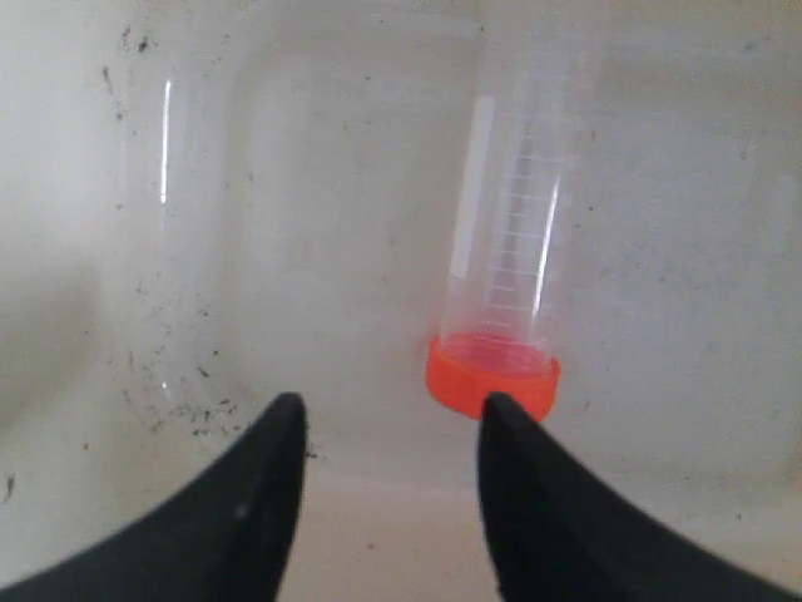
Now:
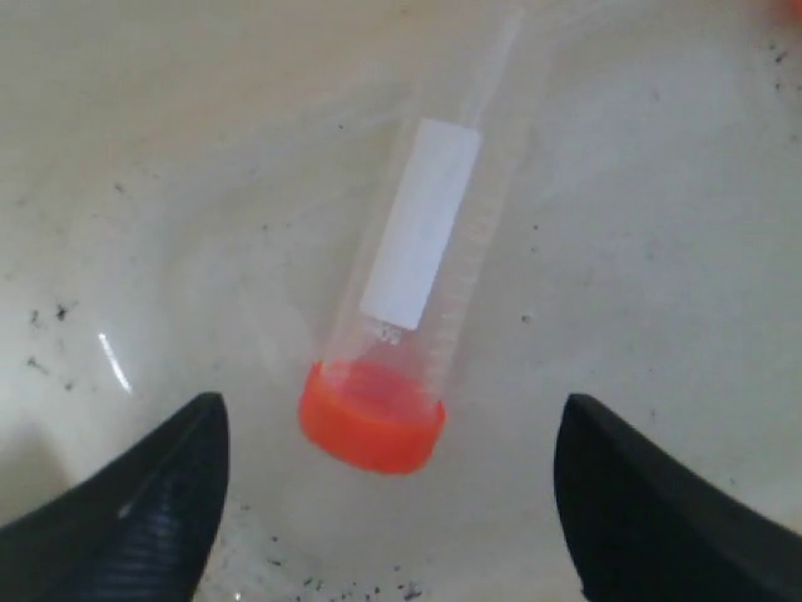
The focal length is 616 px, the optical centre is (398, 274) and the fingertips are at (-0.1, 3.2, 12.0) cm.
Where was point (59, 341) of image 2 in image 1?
[132, 71]
